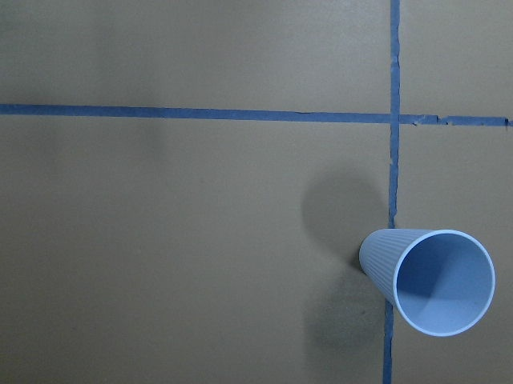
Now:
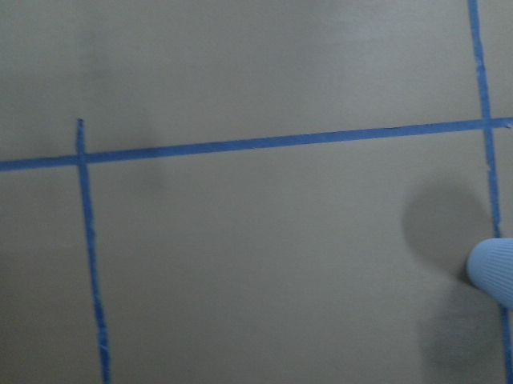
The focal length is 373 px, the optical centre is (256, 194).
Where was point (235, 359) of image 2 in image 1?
[123, 319]
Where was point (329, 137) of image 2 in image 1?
[240, 113]
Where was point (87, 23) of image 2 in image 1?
out of view
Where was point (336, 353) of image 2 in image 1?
[223, 323]
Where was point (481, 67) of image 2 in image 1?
[396, 64]
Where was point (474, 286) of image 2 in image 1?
[363, 272]
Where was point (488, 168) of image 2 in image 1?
[390, 162]
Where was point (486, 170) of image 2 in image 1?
[388, 164]
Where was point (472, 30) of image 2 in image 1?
[392, 27]
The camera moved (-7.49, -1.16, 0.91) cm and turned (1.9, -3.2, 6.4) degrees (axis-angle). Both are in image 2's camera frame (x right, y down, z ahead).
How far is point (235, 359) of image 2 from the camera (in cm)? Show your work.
Match in image 1: (123, 319)
Lens distortion: small
With the camera's turn undone = (123, 319) rotated by (-1.9, 3.2, -6.4) degrees = (160, 344)
Shift in x = 160 - 235 = -75 px
Pixels from centre = 160 - 256 = -96 px
Depth = (focal length * move right - pixels from centre * move ahead) / shift = (373 * (-7.49) - (-96) * 0.91) / (-75) = (-2793.77 - (-87.36)) / (-75) = -2706.41 / (-75) = 36.1 cm
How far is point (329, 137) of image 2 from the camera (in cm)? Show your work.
Match in image 1: (240, 113)
Lens distortion: small
With the camera's turn undone = (240, 113) rotated by (-1.9, 3.2, -6.4) degrees = (253, 127)
Shift in x = 253 - 329 = -76 px
Pixels from centre = 253 - 256 = -3 px
Depth = (focal length * move right - pixels from centre * move ahead) / shift = (373 * (-7.49) - (-3) * 0.91) / (-76) = (-2793.77 - (-2.73)) / (-76) = -2791.04 / (-76) = 36.7 cm
